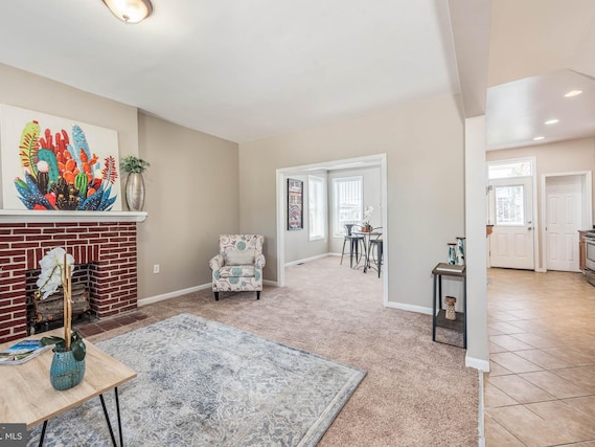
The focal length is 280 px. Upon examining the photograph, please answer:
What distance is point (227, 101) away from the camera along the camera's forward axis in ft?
10.7

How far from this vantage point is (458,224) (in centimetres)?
320

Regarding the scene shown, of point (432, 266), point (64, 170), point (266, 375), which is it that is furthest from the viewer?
point (432, 266)

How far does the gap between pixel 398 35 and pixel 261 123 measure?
7.60 ft

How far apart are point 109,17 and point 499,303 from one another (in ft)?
17.1

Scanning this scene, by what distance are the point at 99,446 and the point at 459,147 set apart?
3917 mm

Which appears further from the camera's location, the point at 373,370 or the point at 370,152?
the point at 370,152

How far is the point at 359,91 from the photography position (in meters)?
3.08

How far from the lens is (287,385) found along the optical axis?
1909mm

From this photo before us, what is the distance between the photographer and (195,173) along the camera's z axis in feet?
14.2

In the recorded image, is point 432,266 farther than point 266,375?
Yes

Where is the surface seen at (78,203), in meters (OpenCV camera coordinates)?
(-2.33, -0.21, 2.85)

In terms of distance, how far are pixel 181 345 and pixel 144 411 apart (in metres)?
0.84

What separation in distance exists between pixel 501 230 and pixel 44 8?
764cm

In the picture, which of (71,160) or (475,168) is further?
(71,160)

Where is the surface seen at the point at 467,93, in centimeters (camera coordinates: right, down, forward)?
(118, -90, 195)

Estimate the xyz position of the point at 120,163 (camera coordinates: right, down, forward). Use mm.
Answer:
(-2129, -718, 3237)

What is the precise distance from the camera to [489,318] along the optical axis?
11.0ft

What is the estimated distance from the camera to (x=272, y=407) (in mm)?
1692

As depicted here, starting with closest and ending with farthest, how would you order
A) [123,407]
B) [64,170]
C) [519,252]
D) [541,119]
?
[123,407] → [64,170] → [541,119] → [519,252]

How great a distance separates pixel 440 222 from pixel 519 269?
4.12m

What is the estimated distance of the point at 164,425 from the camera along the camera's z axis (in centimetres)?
153

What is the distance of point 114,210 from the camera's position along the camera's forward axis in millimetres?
3133
